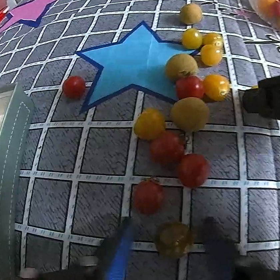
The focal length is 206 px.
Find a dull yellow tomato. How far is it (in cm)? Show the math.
Position in the image: (174, 239)
Edges: (156, 234), (191, 244)
Size in the image = √((191 - 156)² + (244 - 234)²) = 36 px
Physical size ≈ 2.1 cm
Distance = focal length × physical size / size in the image = 206 × 2.1 / 36 = 12.0 cm
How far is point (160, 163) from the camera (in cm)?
14.1
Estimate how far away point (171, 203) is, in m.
0.134
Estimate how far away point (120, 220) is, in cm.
12.9
